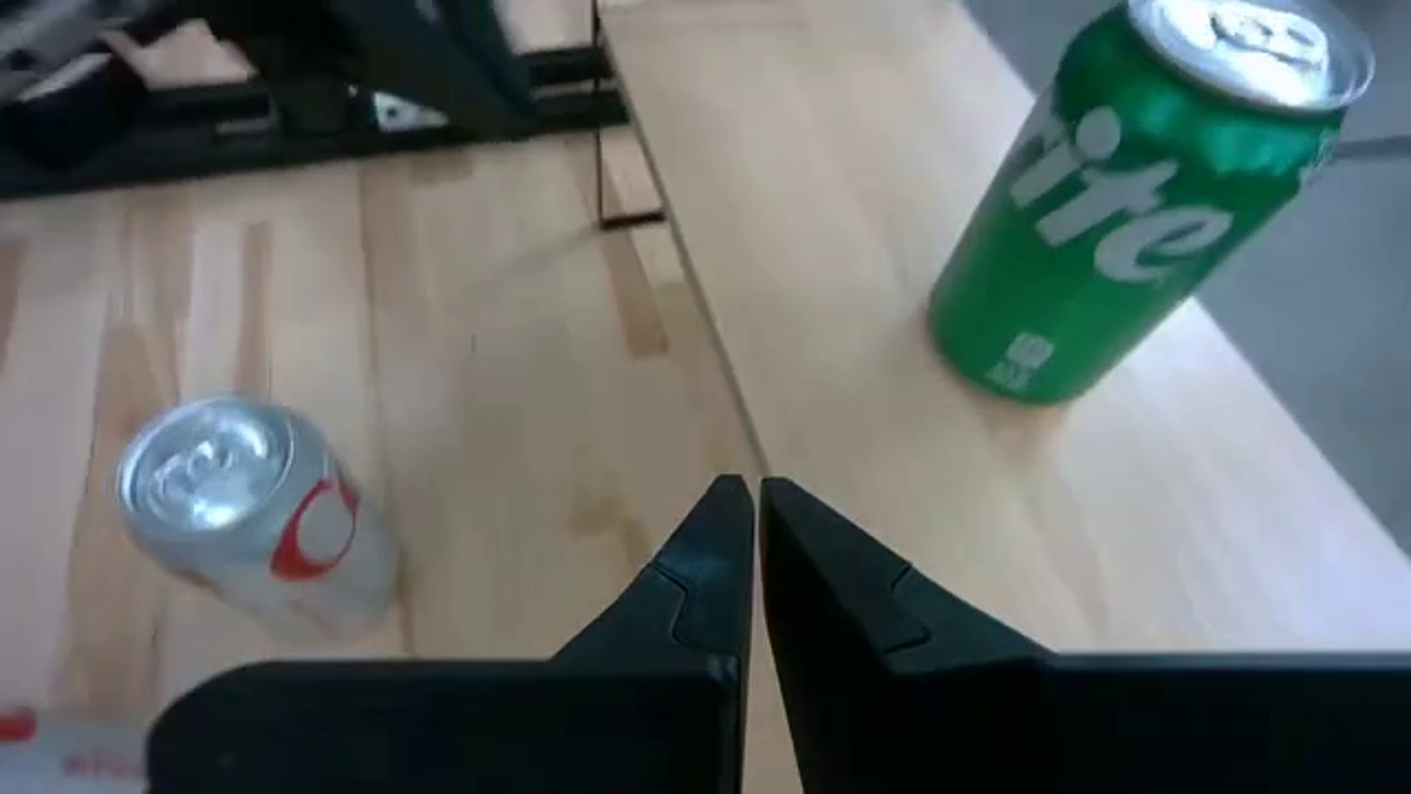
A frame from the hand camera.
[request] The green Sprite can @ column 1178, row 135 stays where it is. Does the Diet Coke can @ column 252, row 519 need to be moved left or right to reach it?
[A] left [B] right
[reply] B
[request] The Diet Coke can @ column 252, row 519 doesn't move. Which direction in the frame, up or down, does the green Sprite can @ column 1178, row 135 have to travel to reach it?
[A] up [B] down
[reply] B
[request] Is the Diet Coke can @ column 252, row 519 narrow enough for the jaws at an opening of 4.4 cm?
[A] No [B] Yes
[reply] A
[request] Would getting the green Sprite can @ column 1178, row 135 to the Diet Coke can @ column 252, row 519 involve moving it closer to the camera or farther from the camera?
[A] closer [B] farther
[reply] B
